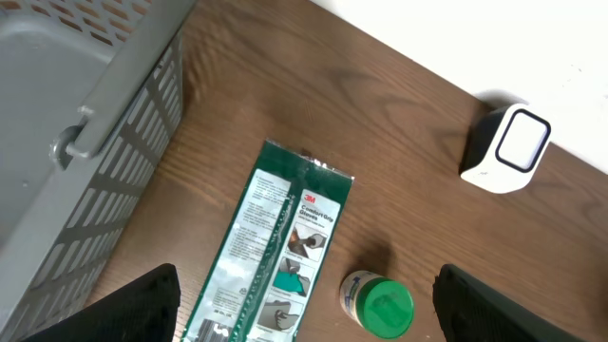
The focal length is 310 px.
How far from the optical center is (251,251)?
0.400 meters

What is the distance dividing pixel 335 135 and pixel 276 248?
187 mm

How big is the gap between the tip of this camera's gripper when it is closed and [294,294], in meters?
0.331

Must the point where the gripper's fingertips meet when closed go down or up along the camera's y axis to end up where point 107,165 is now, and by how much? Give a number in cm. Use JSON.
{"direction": "up", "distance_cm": 3.8}

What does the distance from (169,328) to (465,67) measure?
548 millimetres

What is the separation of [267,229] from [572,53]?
1.515ft

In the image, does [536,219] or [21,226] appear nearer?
[21,226]

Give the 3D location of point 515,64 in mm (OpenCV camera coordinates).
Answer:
(309, -159, 451)

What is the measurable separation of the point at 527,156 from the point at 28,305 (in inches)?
22.96

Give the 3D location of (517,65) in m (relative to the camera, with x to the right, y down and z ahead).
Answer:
(0.312, -0.158, 0.451)

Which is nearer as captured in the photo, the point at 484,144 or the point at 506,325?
the point at 506,325

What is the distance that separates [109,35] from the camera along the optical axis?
35.3 cm

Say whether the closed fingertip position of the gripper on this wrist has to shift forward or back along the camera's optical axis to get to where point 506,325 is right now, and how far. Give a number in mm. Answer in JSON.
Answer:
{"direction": "back", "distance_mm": 33}

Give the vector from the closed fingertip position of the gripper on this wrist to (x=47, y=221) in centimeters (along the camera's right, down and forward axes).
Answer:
(-12.7, -0.9, 5.6)

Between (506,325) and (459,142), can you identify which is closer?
(506,325)

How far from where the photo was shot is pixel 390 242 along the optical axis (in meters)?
0.462

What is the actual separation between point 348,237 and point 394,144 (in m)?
0.166

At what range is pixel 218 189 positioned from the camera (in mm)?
412

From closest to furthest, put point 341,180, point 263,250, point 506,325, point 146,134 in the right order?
point 506,325, point 146,134, point 263,250, point 341,180

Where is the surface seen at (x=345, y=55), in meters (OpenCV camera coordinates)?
(0.063, -0.186, 0.494)

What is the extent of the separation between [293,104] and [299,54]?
82 millimetres

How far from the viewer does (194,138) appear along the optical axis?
415mm

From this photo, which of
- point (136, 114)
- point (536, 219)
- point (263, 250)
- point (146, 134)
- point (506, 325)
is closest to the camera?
point (506, 325)

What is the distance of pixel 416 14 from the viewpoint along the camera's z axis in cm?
44.2

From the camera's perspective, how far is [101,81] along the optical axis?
0.139 m

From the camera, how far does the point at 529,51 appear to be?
0.421 metres

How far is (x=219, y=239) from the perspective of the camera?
0.402 m
